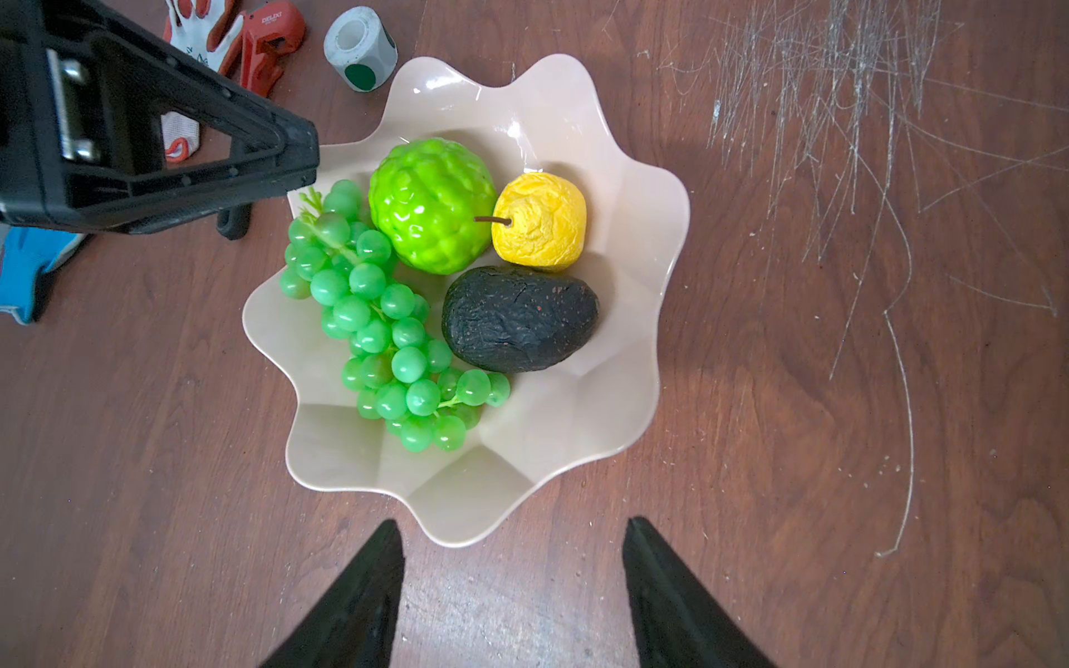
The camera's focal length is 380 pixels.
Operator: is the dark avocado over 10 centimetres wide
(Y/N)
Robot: N.
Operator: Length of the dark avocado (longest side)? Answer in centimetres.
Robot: Around 8.1 centimetres.
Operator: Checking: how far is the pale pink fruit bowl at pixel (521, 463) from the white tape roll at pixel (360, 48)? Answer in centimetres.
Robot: Around 32.3 centimetres.
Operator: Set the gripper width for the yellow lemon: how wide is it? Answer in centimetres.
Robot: Around 4.9 centimetres.
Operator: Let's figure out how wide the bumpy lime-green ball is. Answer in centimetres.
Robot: Around 6.4 centimetres.
